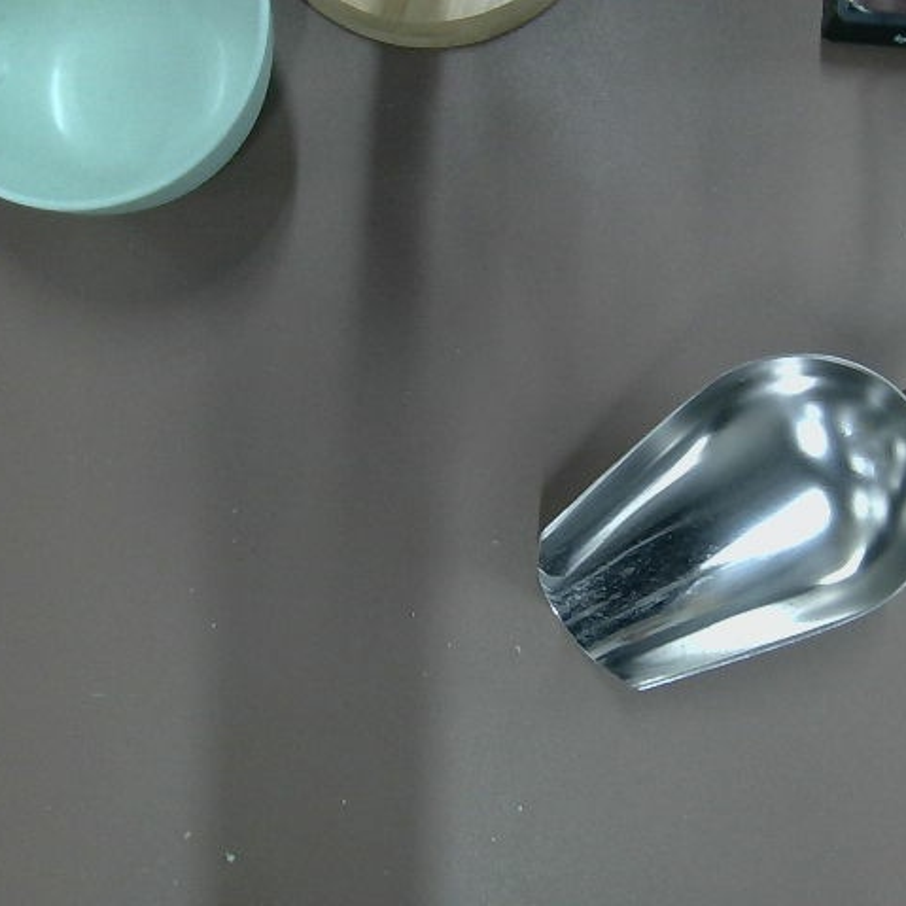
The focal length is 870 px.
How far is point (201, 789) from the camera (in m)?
0.35
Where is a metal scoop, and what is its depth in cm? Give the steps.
Location: (778, 507)
Edges: (792, 357), (875, 606)
Size in the image = √((875 − 792)² + (606 − 357)²) = 262 px
True size ≈ 9.2 cm
Distance from the camera = focal length × true size / size in the image = 870 × 9.2 / 262 = 30.5 cm
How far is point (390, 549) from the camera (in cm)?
34.7
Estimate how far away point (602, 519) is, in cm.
32.8
